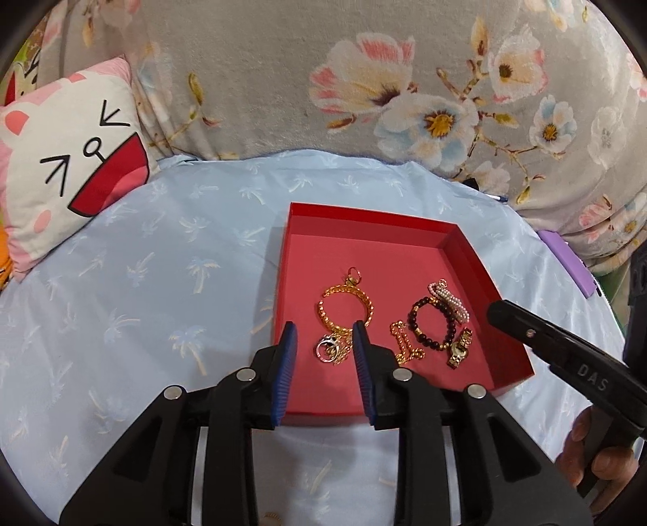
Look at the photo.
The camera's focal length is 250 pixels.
Q: From where this photo was taken, how far away is the gold wristwatch at (461,348)?
A. 28 millimeters
B. 112 millimeters
C. 225 millimeters
D. 56 millimeters
A: C
Q: Give me the depth of the white pearl hair clip at (448,301).
A. 268 millimeters
B. 503 millimeters
C. 947 millimeters
A: A
Q: how about the small silver round pendant at (326,350), is it farther than 300 millimeters from the camera
A. No
B. Yes
A: A
Q: Distance from the white pearl hair clip at (448,301) to the gold wristwatch at (461,348)?
A. 132 millimeters
B. 29 millimeters
C. 14 millimeters
D. 62 millimeters
A: D
Q: Which one's further back, the point at (510,347) or the shallow red cardboard box at (408,258)?
A. the point at (510,347)
B. the shallow red cardboard box at (408,258)
A: B
Q: At what distance from the camera does the point at (343,139) appear?
A. 235 millimeters
B. 894 millimeters
C. 458 millimeters
A: C
Q: what depth is the point at (269,266) at
A. 283 millimeters
B. 135 millimeters
C. 591 millimeters
D. 1236 millimeters
A: A
